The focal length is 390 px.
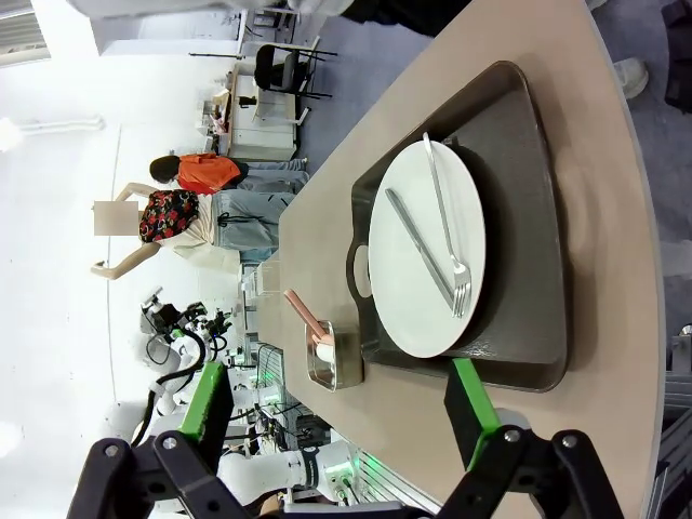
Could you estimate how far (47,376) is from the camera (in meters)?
3.680

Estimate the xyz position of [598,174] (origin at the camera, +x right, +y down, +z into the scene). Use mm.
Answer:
(192, -70, 252)

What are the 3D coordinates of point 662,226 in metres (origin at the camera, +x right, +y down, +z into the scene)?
(0.856, -0.106, 0.818)

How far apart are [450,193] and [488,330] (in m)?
0.150

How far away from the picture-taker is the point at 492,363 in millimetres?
365

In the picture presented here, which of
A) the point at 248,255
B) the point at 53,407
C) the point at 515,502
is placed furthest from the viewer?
the point at 53,407

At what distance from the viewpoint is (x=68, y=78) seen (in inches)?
139.21

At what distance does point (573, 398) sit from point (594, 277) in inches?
3.96

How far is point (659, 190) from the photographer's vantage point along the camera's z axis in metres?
0.821

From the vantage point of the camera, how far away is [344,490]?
3.351ft

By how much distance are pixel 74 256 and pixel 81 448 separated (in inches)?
95.53

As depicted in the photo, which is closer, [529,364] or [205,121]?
[529,364]

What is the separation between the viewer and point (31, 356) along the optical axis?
11.866 ft

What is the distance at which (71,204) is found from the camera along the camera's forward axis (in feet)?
13.050

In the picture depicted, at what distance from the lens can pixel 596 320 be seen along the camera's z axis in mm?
257

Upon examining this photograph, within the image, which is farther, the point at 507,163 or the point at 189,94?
the point at 189,94

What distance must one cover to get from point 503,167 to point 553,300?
13.7 cm

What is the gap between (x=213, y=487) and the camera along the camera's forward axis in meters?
0.077

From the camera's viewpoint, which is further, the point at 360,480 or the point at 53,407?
the point at 53,407

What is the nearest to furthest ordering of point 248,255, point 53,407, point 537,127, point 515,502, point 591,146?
point 591,146, point 537,127, point 515,502, point 248,255, point 53,407

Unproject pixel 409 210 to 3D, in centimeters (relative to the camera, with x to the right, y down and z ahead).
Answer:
(7.9, -7.1, 49.5)

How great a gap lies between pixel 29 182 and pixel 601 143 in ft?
18.202

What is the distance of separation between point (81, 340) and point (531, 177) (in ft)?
16.543
